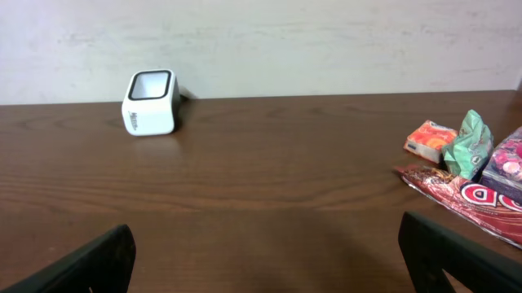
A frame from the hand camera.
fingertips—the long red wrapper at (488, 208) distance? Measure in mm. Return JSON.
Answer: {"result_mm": 316}
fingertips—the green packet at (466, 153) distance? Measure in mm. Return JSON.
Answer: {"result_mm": 353}
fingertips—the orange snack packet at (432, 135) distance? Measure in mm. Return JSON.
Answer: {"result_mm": 397}
